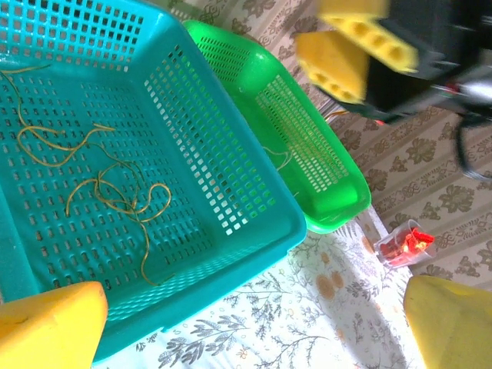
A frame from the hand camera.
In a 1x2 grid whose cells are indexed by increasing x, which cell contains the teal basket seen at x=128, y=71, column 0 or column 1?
Column 0

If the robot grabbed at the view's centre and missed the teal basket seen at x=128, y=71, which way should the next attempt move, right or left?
Left

